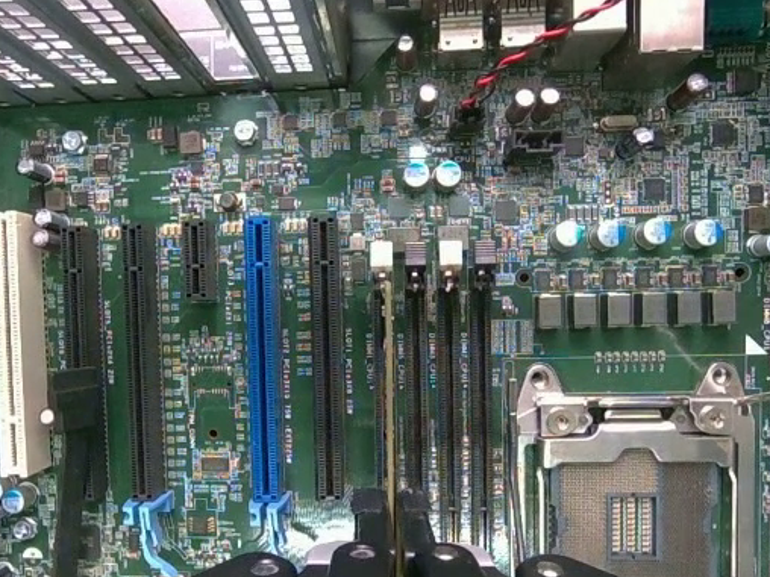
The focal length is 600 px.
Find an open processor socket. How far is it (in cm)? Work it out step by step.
Position in the image: (629, 503)
Endpoints: (522, 495), (756, 493)
Apparent span = √((756 - 522)² + (495 - 493)²) = 234 px
True span ≈ 7.3 cm
Distance = focal length · true span / apparent span = 600 · 7.3 / 234 = 18.7 cm
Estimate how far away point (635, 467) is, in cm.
18.9
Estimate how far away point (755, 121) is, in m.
0.185
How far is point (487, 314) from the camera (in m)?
0.191
